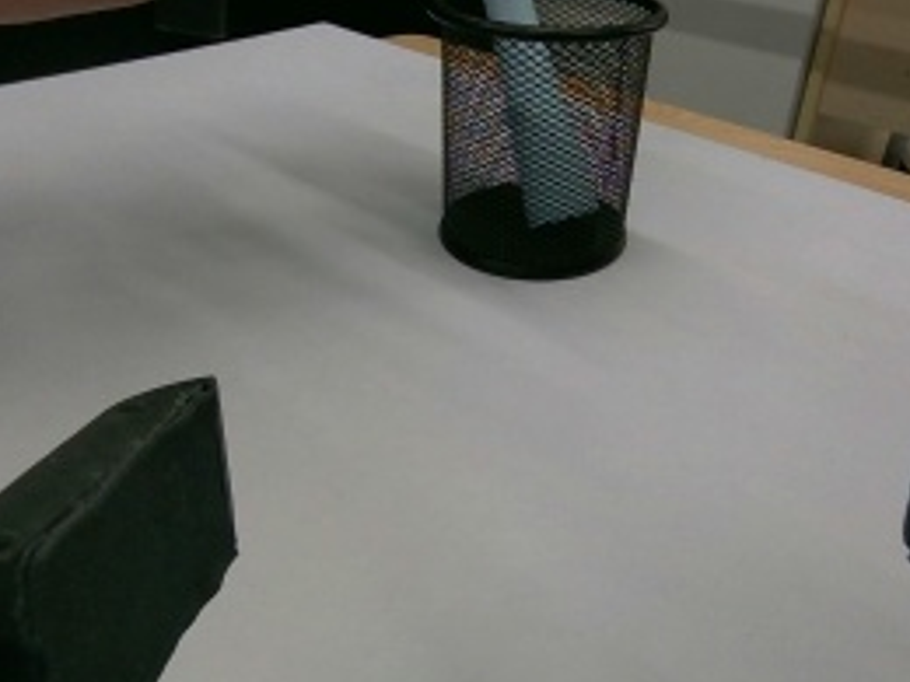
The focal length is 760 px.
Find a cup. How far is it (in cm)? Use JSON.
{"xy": [544, 82], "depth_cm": 26.3}
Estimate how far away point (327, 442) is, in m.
0.229
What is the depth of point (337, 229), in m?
0.341
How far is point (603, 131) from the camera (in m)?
0.280
